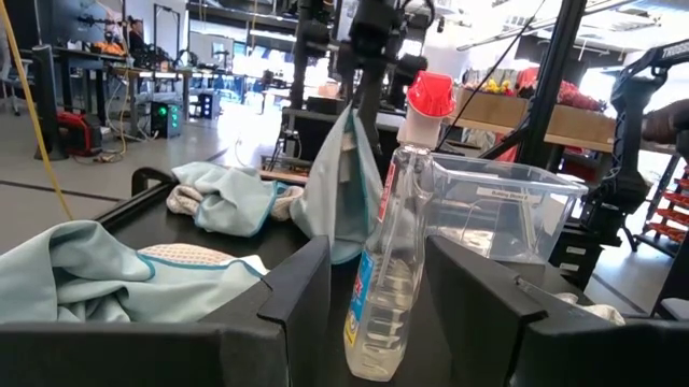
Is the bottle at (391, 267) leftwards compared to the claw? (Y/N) N
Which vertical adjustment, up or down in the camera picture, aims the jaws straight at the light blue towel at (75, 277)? down
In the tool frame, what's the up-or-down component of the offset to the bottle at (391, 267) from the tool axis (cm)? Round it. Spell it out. down nine centimetres
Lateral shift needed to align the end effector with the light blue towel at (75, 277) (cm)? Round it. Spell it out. left twenty-six centimetres
